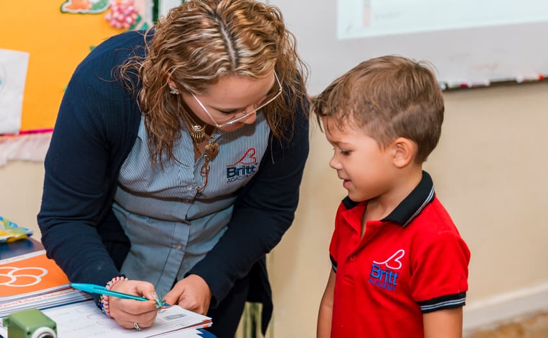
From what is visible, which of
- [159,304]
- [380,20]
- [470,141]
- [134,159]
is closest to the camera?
[159,304]

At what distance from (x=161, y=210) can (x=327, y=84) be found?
0.91 metres

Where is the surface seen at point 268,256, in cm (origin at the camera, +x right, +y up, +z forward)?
(-2, -30, 217)

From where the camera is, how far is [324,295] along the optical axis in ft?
4.42

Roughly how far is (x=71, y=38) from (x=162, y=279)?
69cm

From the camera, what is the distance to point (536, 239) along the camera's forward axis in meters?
2.80

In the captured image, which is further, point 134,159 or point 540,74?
point 540,74

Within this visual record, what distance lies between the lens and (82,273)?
1.12 m

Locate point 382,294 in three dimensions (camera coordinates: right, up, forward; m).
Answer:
(0.20, -0.23, 1.18)

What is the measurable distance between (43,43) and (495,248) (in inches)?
78.8

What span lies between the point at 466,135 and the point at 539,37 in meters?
0.47

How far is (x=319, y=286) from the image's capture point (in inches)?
92.0

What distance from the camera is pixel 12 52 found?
5.19ft

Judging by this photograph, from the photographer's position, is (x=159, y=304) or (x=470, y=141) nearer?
(x=159, y=304)

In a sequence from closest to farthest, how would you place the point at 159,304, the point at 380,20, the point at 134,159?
the point at 159,304 < the point at 134,159 < the point at 380,20

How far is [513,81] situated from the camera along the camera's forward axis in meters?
2.46

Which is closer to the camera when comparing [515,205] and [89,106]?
[89,106]

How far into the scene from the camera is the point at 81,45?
1.66 meters

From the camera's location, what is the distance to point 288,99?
130 cm

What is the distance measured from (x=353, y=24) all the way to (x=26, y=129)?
1.07 m

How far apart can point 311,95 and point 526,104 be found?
106 centimetres

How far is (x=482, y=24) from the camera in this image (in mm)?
2324

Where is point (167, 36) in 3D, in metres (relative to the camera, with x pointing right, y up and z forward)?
(-0.19, 0.23, 1.10)
